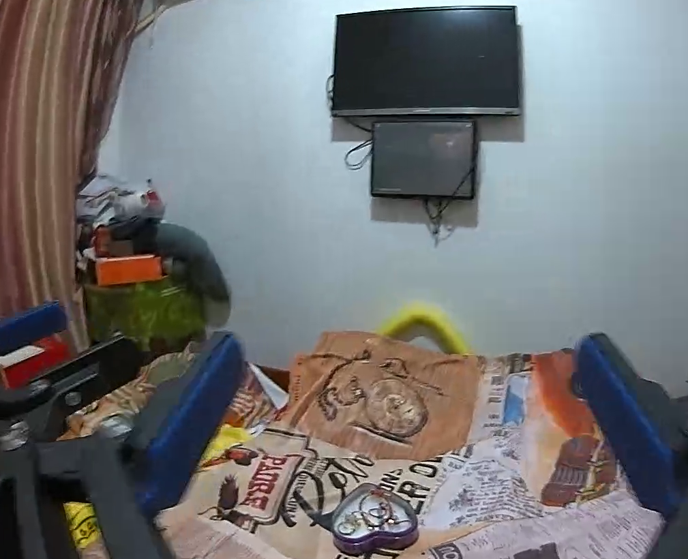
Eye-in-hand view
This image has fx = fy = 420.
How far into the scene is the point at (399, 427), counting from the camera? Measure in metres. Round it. 0.78 metres
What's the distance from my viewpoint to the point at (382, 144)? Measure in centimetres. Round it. 152 centimetres
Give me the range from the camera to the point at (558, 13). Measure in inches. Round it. 49 inches
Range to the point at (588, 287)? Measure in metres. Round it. 1.41 metres
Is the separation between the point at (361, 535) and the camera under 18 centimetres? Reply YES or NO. NO
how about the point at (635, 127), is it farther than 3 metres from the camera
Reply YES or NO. NO
